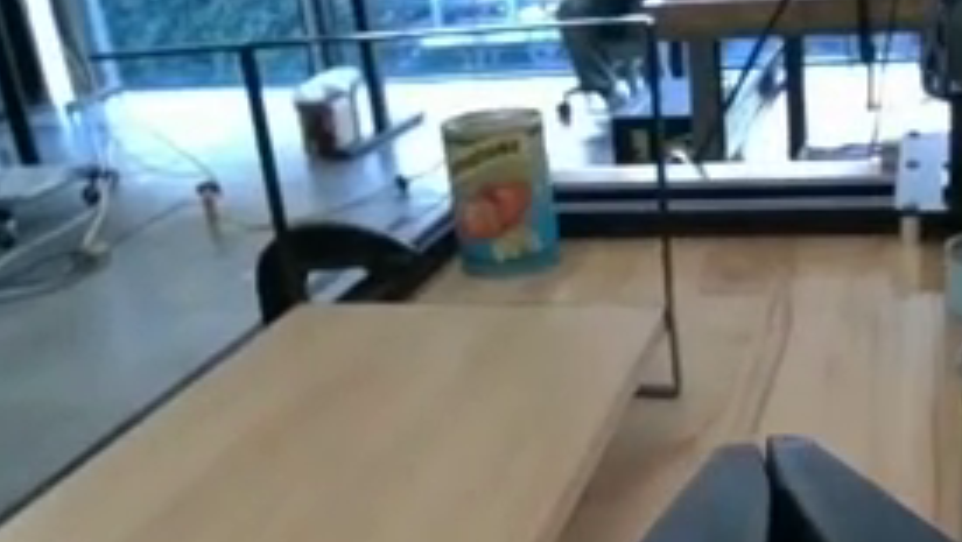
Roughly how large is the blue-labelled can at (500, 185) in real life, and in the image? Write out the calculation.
Physical size ≈ 10.0 cm
Edges: (490, 113), (512, 269)
Apparent size = √((512 - 490)² + (269 - 113)²) = 158 px
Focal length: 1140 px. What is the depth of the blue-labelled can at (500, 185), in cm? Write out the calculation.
Distance from the camera = focal length × physical size / apparent size = 1140 × 10.0 / 158 = 72.2 cm
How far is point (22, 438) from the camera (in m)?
2.37
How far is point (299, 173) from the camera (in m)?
4.12
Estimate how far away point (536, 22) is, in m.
3.86
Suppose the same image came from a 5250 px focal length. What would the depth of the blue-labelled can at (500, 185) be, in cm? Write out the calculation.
Distance from the camera = focal length × physical size / apparent size = 5250 × 10.0 / 158 = 332.3 cm
